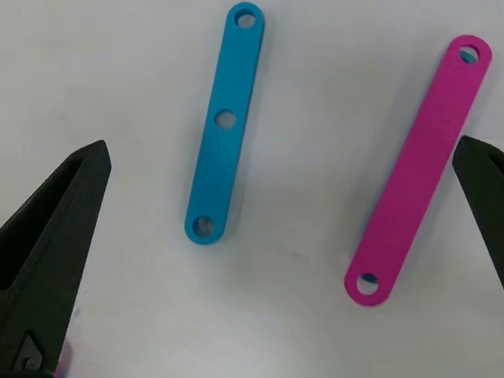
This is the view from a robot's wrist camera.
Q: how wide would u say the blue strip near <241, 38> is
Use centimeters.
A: 2 cm
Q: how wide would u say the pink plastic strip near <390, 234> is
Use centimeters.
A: 2 cm
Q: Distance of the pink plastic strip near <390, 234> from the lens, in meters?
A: 0.19 m
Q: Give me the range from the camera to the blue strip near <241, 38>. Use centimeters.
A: 22 cm
